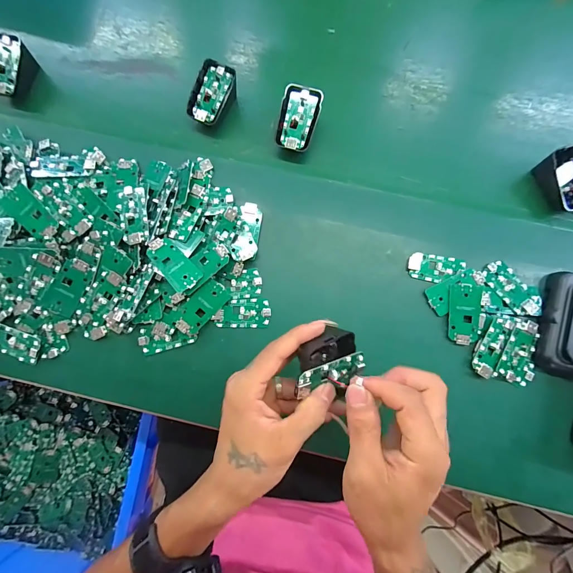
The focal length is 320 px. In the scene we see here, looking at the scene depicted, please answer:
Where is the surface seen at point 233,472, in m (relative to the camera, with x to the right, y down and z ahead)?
(-0.038, 0.132, 0.225)

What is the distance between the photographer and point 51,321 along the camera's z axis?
34.2cm

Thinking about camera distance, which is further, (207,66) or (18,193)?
(207,66)

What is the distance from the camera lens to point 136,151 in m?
0.387

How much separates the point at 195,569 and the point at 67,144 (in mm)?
451

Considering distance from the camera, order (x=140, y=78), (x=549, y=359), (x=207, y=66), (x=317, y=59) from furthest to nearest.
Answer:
1. (x=317, y=59)
2. (x=140, y=78)
3. (x=207, y=66)
4. (x=549, y=359)

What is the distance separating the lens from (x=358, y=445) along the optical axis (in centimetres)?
22.3

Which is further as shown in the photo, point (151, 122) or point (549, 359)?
point (151, 122)

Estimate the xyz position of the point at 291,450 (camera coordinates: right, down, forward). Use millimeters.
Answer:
(4, 117, 228)

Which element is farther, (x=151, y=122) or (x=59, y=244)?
(x=151, y=122)

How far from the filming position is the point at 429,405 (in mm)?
228

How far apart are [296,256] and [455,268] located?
0.177 meters

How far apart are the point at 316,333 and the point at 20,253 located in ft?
1.037

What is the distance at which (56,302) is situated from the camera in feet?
1.102

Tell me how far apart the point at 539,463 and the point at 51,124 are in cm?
67.4

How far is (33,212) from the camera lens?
334 mm

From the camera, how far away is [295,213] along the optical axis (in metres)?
0.361

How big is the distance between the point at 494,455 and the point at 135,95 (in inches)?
23.50

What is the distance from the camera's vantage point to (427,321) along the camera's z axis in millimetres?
349

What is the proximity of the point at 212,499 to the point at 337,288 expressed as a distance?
0.228 meters

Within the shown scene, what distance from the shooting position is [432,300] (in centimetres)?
34.9

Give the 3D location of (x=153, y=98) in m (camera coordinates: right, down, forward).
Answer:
(-0.173, -0.242, 0.412)

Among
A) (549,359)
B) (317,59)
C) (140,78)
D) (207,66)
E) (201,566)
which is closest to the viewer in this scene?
(201,566)
